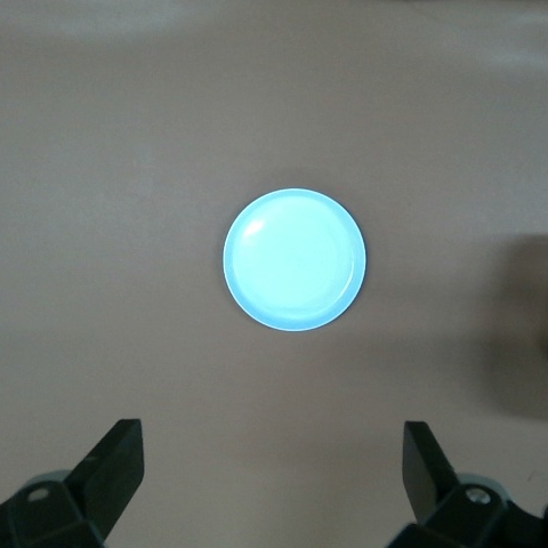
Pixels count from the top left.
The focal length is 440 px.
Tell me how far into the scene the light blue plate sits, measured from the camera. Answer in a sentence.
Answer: The image puts the light blue plate at a depth of 58.9 cm.
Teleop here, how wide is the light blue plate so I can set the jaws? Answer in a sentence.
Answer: In reality, the light blue plate is 18.5 cm wide.
